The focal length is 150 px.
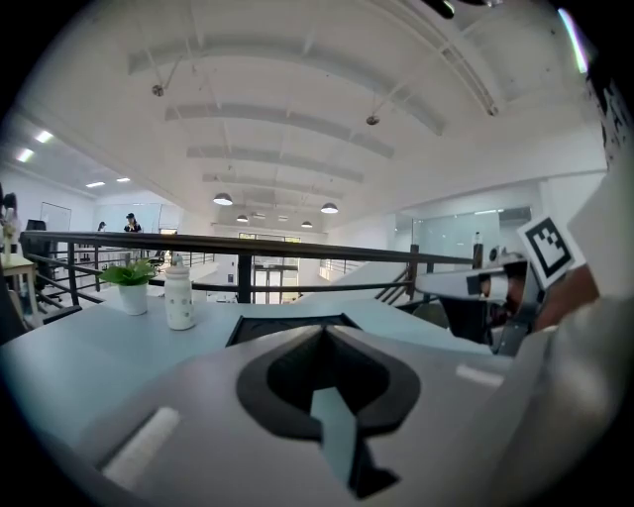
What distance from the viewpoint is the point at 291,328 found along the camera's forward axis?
28.9 cm

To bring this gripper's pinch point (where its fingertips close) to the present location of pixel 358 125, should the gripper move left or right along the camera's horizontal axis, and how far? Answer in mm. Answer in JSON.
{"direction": "right", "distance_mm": 840}

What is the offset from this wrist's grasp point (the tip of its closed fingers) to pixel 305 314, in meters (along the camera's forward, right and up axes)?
(0.456, -0.067, -0.189)

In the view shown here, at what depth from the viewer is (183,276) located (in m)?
0.313

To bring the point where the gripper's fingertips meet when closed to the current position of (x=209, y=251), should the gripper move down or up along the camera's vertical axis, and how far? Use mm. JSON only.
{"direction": "up", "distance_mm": 64}

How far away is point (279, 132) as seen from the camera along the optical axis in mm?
2968

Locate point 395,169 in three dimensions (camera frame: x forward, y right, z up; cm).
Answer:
(377.8, 220.7, 245.7)

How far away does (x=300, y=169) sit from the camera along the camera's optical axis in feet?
14.371

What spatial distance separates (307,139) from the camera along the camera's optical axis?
10.570ft

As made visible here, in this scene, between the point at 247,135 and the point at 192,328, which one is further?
the point at 247,135

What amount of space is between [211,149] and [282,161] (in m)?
2.120

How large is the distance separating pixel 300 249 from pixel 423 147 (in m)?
4.436

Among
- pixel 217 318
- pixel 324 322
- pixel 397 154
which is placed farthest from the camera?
pixel 397 154

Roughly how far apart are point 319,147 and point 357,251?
387.0 cm

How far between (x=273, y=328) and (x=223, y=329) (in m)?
0.201

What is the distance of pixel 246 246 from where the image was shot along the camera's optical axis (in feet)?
2.109

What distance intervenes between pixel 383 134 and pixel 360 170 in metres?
1.561

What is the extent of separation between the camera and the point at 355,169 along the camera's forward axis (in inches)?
171.15

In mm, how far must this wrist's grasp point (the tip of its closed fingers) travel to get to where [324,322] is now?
246

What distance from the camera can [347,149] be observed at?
3.498m

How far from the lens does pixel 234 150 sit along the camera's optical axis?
337.8 cm

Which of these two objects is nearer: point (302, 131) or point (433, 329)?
point (433, 329)

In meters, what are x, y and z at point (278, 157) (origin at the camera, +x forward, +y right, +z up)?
(3.880, -1.223, 2.818)

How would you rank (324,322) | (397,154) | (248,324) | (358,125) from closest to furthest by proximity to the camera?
(248,324)
(324,322)
(358,125)
(397,154)

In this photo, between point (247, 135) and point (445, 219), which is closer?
point (247, 135)

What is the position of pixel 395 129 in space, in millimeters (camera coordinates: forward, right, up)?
(2587, 1703, 2818)

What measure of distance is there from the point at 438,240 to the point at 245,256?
5567 mm
